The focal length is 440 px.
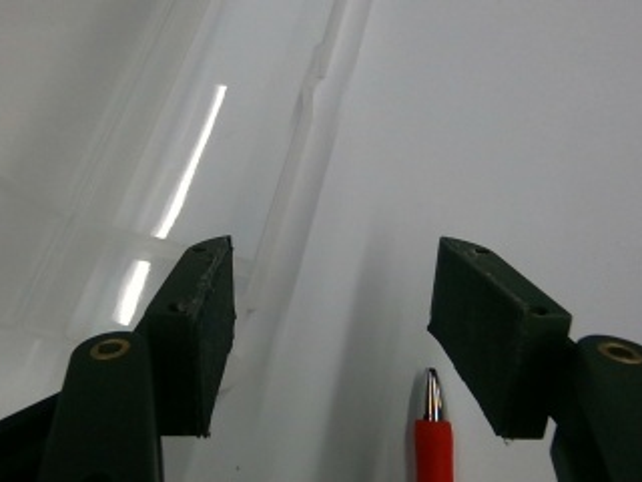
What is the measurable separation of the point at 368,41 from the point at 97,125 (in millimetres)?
131

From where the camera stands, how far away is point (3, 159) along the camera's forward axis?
186 mm

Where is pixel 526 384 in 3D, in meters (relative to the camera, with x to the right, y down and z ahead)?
(0.034, 0.024, 0.074)

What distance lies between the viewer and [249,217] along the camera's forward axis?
0.570 ft

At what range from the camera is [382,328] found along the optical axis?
15.8cm

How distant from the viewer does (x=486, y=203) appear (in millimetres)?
174

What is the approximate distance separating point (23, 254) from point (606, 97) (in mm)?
252

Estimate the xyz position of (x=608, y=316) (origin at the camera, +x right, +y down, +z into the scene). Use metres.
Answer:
(0.101, 0.026, 0.157)

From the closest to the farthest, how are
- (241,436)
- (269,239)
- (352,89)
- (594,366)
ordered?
(594,366) < (241,436) < (269,239) < (352,89)

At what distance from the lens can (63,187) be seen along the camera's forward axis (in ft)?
0.593

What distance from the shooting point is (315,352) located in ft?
0.509

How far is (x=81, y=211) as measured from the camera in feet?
0.579

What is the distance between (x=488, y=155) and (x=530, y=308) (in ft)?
0.405

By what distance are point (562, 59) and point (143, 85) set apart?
0.190 metres

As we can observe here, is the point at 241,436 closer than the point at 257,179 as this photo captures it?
Yes

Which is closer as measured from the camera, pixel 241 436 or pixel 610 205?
pixel 241 436

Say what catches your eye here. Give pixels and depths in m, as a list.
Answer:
- box (73, 201): 0.178 m

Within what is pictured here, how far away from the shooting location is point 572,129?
0.605 feet
